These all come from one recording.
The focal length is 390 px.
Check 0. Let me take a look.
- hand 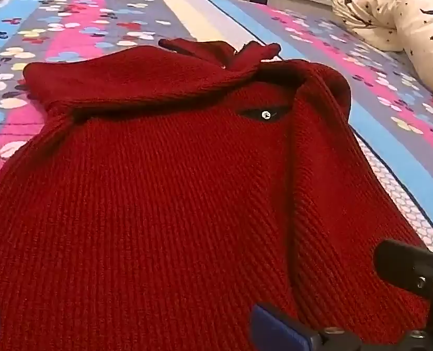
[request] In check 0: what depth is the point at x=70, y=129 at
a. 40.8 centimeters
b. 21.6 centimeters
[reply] a.
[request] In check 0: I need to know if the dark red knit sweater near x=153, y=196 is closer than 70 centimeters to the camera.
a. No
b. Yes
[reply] b.
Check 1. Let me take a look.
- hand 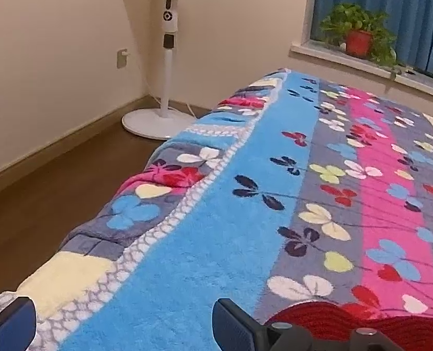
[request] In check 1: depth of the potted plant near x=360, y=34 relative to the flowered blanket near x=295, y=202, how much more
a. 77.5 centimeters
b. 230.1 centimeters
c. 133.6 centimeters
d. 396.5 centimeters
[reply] c.
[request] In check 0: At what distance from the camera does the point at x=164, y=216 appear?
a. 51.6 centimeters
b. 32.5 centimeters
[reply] b.
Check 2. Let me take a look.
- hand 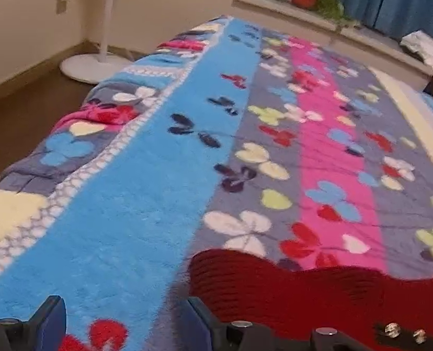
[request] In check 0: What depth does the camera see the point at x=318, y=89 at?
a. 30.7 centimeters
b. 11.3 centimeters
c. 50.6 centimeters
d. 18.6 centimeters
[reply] c.
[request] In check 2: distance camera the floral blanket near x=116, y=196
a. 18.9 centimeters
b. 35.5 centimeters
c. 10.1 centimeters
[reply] b.
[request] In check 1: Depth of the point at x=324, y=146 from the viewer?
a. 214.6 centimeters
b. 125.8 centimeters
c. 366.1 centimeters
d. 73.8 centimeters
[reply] d.
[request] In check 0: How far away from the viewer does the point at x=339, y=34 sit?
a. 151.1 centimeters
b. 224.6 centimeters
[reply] a.
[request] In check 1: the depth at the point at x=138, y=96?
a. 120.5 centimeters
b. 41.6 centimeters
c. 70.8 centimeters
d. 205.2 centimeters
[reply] d.
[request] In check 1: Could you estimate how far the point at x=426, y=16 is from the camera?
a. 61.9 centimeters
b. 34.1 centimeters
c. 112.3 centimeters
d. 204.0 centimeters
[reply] d.
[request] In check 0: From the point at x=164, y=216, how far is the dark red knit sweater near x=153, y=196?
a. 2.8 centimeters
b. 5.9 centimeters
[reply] a.
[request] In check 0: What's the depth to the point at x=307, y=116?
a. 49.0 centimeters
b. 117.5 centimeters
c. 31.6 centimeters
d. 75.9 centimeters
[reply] a.
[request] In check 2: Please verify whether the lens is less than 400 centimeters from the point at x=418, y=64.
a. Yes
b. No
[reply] a.
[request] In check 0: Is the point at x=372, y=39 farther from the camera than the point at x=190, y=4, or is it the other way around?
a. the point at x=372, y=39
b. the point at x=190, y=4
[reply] a.
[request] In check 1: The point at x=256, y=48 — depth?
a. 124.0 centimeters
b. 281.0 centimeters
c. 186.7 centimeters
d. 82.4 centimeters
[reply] c.
